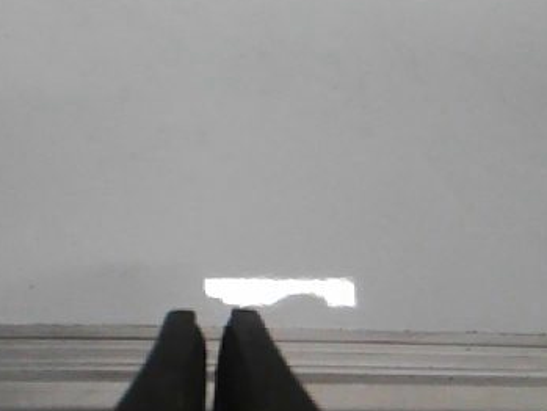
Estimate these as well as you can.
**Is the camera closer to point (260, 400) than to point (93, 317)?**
Yes

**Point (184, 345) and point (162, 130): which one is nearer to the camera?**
That would be point (184, 345).

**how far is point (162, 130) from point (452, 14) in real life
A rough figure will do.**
Best guess: 75 mm.

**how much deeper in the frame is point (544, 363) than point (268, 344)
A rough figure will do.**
by 82 mm

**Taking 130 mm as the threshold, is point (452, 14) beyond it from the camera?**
Yes

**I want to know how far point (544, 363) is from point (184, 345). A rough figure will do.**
113 mm

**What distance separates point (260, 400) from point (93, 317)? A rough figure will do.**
Estimated: 91 mm.

